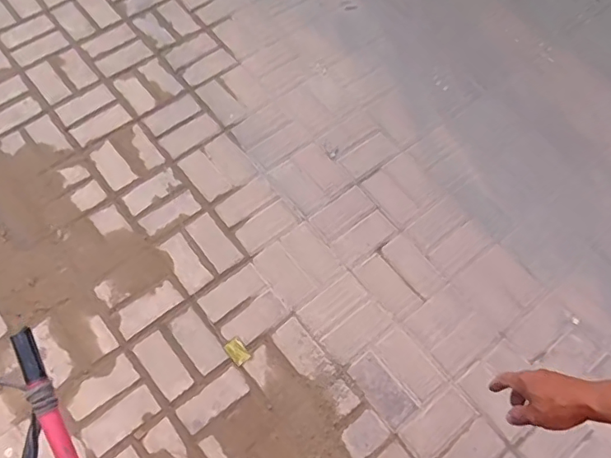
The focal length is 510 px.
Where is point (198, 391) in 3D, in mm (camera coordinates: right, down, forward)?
(-279, 426, 1343)

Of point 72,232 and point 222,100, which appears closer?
point 72,232

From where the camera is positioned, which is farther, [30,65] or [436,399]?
[30,65]

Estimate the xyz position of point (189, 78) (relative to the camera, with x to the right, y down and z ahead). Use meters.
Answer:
(-0.402, -0.522, 1.781)

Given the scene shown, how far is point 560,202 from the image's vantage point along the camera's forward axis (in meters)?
1.704

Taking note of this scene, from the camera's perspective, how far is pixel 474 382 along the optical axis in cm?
139.1

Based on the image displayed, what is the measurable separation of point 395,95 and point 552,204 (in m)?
0.642

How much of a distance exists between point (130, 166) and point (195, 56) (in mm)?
496

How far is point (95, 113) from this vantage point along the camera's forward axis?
1.707 metres

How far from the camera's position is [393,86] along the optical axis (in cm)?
181.6

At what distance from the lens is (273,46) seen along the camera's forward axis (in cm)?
184.8

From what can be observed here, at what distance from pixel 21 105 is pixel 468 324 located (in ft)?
5.198

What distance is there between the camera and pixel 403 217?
1.679m

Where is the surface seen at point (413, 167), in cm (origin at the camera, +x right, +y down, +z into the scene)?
(36.2, -20.5, 171.3)

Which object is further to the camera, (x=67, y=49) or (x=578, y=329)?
(x=67, y=49)

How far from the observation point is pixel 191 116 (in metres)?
1.711

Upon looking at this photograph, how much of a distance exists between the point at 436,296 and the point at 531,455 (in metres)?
0.466

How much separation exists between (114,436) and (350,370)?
24.47 inches

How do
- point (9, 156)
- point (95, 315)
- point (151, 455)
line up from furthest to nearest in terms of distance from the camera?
point (9, 156)
point (95, 315)
point (151, 455)

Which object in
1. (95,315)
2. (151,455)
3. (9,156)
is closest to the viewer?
(151,455)

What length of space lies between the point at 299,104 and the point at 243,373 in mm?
882

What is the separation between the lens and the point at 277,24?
1888 millimetres

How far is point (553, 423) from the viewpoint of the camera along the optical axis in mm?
621
